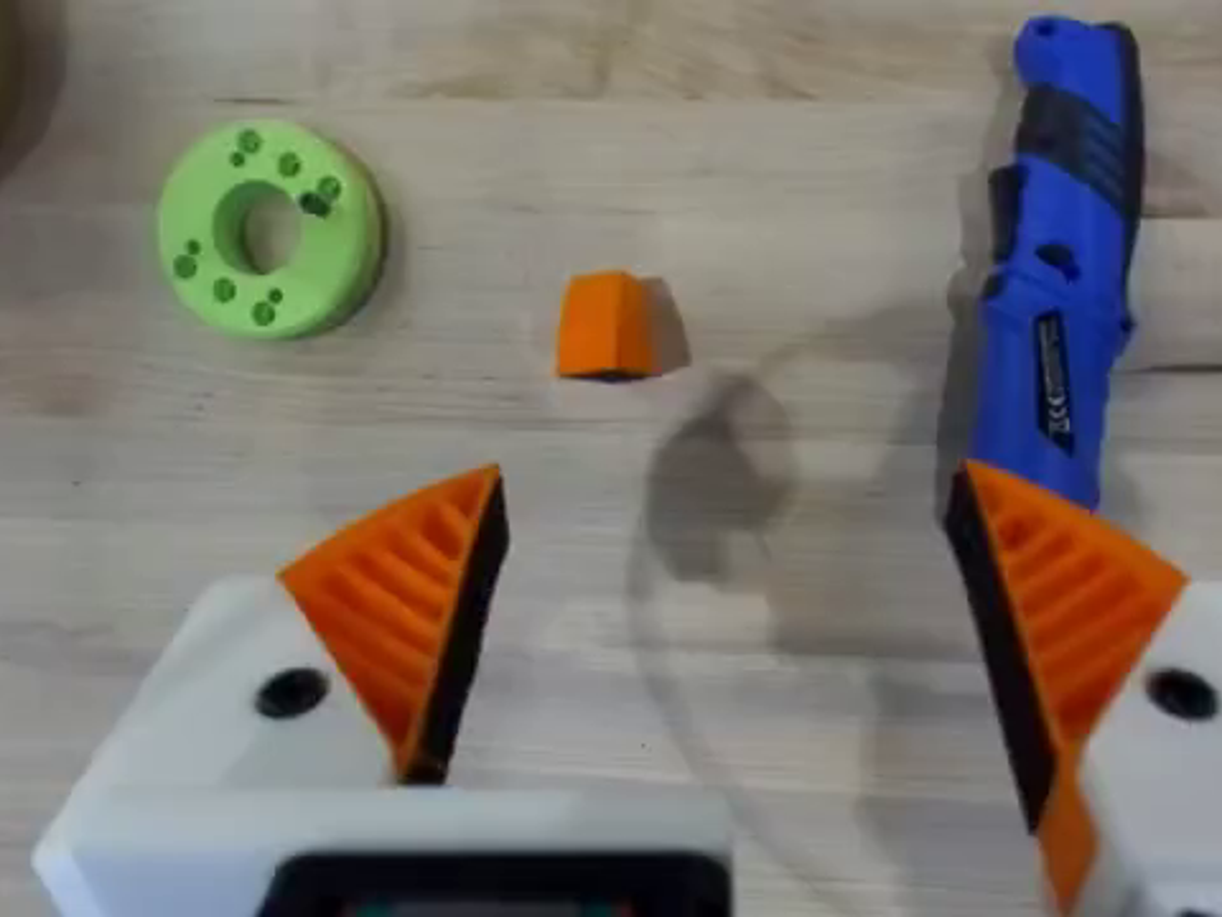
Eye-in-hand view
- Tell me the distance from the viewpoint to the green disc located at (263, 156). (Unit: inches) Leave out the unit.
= 14.6
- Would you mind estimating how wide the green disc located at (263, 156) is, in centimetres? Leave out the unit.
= 9.0
